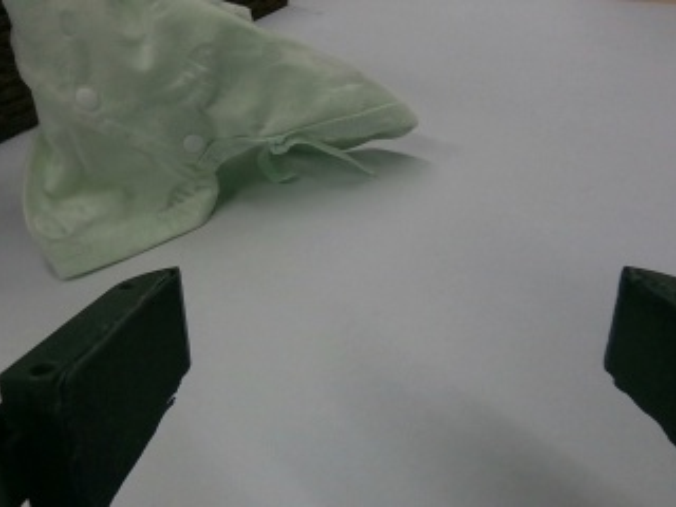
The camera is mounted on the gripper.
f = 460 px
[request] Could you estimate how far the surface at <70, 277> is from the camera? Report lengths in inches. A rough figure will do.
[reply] 9in from the camera.
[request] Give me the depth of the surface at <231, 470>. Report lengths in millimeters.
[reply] Roughly 140mm from the viewpoint.
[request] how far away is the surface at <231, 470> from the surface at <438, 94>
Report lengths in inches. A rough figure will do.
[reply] approx 9in
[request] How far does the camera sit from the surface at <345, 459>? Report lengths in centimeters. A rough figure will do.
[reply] Roughly 14cm from the viewpoint.
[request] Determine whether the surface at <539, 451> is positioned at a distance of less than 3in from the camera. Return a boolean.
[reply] false
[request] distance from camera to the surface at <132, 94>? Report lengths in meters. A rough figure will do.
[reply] It's roughly 0.21m from the lens.
